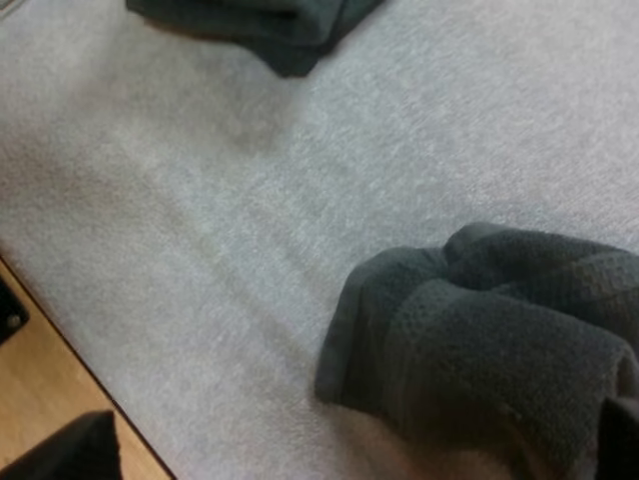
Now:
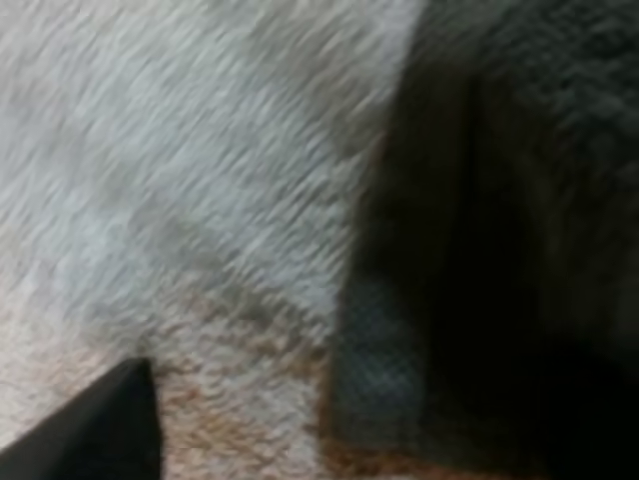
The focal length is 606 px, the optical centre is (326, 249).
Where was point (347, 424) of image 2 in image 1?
[324, 363]
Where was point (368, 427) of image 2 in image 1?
[330, 363]
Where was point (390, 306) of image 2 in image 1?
[342, 327]
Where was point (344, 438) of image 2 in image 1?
[322, 368]
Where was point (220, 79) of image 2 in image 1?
[299, 257]
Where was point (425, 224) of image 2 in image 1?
[354, 305]
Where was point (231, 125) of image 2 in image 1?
[300, 271]
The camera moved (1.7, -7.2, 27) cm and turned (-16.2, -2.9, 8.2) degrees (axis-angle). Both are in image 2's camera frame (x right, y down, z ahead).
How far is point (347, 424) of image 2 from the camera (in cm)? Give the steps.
Match in image 1: (324, 363)
Lens distortion: small
Corrected for the turn = (324, 363) rotated by (16.2, 2.9, -8.2) degrees = (359, 188)
Parallax in y = 188 - 424 = -236 px
Pixels from centre = 188 - 249 = -61 px
Depth = (focal length × move down - pixels from centre × move ahead) / parallax = (606 × (-7.2) - (-61) × 27) / (-236) = (-4363.2 - (-1647)) / (-236) = -2716.2 / (-236) = 11.5 cm
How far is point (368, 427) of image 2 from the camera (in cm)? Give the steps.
Match in image 1: (330, 363)
Lens distortion: small
Corrected for the turn = (330, 363) rotated by (16.2, 2.9, -8.2) degrees = (364, 187)
Parallax in y = 187 - 427 = -240 px
Pixels from centre = 187 - 249 = -62 px
Depth = (focal length × move down - pixels from centre × move ahead) / parallax = (606 × (-7.2) - (-62) × 27) / (-240) = (-4363.2 - (-1674)) / (-240) = -2689.2 / (-240) = 11.2 cm
